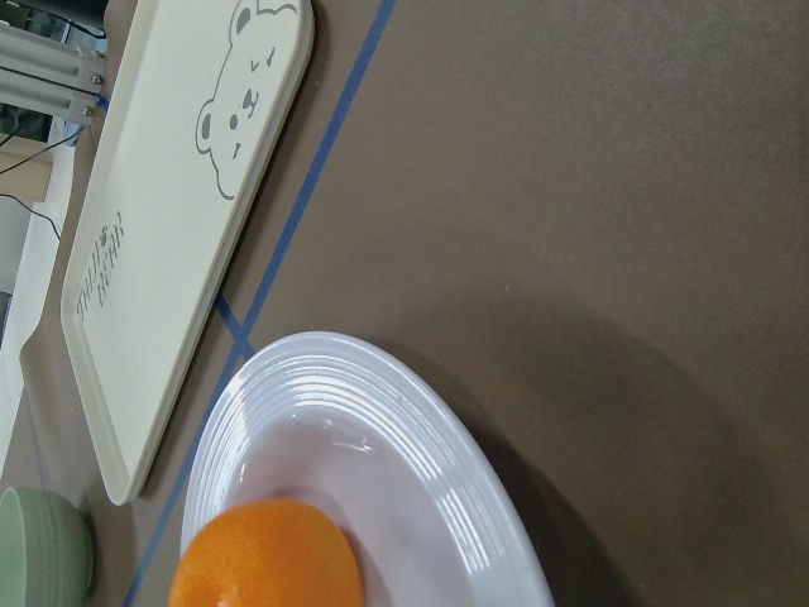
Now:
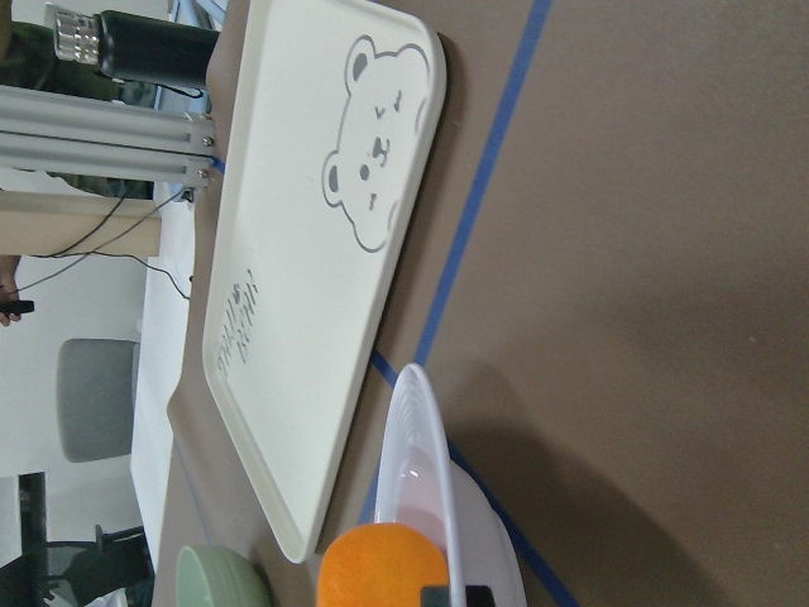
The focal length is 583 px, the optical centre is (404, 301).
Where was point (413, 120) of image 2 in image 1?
[280, 77]
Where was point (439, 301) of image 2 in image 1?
[280, 249]
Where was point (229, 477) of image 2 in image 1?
[71, 424]
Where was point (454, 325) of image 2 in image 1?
[289, 272]
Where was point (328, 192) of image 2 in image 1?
[199, 139]
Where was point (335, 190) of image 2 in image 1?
[206, 137]
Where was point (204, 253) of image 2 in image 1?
[78, 193]
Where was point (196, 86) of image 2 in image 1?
[97, 24]
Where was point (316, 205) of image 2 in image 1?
[188, 151]
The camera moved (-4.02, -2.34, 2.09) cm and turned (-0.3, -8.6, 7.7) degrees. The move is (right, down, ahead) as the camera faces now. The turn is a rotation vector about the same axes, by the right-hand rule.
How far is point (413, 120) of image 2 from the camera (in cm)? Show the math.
Match in image 1: (280, 77)
Lens distortion: small
Without the rotation = (280, 77) rotated by (0.3, 8.6, -7.7) degrees = (341, 91)
Disparity in x = 341 - 413 = -72 px
Pixels from centre = 341 - 404 = -63 px
Depth = (focal length * move right - pixels from centre * move ahead) / disparity = (583 * (-4.02) - (-63) * 2.09) / (-72) = (-2343.66 - (-131.67)) / (-72) = -2211.99 / (-72) = 30.7 cm
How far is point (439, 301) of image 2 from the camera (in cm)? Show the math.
Match in image 1: (280, 249)
Lens distortion: small
Without the rotation = (280, 249) rotated by (0.3, 8.6, -7.7) degrees = (363, 258)
Disparity in x = 363 - 439 = -76 px
Pixels from centre = 363 - 404 = -41 px
Depth = (focal length * move right - pixels from centre * move ahead) / disparity = (583 * (-4.02) - (-41) * 2.09) / (-76) = (-2343.66 - (-85.69)) / (-76) = -2257.97 / (-76) = 29.7 cm
